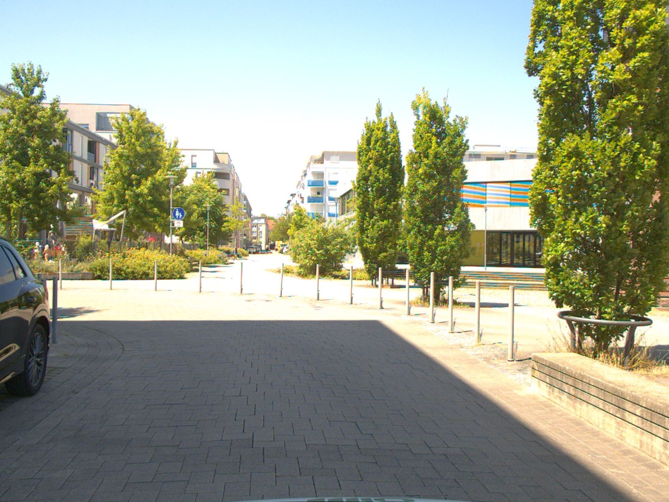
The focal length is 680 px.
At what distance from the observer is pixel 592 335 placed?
9.12 m

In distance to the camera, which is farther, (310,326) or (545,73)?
(310,326)

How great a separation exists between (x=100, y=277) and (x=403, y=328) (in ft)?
63.3

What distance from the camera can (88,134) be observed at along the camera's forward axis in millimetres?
73967

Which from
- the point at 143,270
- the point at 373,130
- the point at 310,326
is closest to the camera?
the point at 310,326

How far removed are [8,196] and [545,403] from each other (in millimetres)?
27772

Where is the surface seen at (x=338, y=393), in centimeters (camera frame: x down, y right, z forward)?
(142, 4, 708)

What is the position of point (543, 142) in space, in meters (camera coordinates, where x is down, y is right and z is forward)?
(-1.41, 2.84, 9.21)

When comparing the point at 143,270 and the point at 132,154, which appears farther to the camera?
the point at 132,154

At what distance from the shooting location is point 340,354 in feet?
30.8

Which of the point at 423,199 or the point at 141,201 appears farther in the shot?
the point at 141,201

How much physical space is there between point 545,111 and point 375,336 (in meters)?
4.55

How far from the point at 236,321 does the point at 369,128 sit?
14803mm

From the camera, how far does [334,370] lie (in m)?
8.26

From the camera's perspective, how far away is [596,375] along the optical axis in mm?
6283

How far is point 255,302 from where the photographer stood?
60.5 feet

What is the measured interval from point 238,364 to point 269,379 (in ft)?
3.55

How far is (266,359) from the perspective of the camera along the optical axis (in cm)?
883

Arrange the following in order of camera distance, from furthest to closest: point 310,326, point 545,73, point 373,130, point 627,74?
1. point 373,130
2. point 310,326
3. point 545,73
4. point 627,74

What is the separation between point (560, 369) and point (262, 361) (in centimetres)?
368

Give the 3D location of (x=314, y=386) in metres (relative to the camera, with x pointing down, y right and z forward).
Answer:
(1.39, -0.22, 7.30)

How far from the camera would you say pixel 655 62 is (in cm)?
828

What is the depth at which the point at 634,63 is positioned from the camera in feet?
27.2
